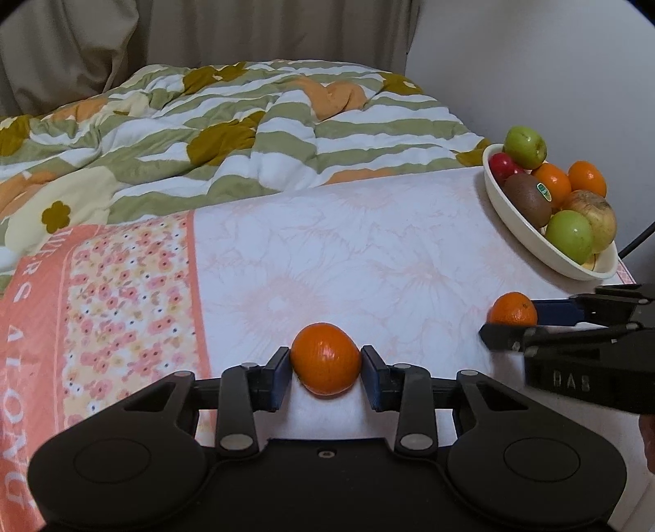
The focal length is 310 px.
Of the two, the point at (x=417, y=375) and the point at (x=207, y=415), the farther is the point at (x=207, y=415).
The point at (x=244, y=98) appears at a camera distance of 0.690 meters.
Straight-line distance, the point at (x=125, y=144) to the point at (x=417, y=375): 0.768 meters.
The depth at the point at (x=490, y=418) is 0.067 meters.
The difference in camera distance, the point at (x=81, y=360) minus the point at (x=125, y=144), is -0.400 meters.
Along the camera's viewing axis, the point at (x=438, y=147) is 0.584 meters out.
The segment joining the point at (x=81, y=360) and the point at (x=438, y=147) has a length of 0.685 meters.
